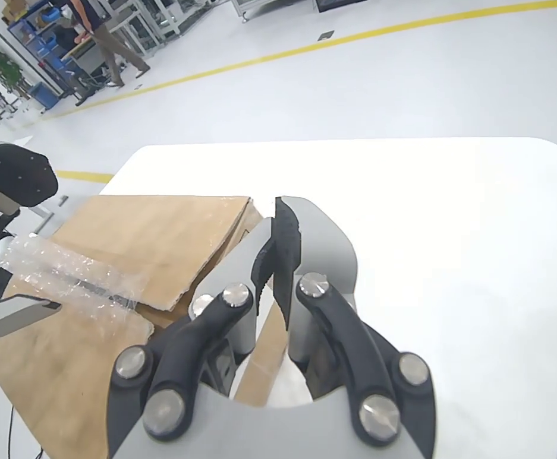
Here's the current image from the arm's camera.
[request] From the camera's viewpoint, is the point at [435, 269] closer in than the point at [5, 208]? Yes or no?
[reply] No
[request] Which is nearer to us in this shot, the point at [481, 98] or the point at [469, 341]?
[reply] The point at [469, 341]
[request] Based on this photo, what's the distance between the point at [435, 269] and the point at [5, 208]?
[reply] 15.7 inches
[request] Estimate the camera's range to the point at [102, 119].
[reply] 136.9 inches
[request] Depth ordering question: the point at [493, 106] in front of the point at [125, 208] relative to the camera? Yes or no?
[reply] No
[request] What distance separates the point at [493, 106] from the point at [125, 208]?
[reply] 58.5 inches
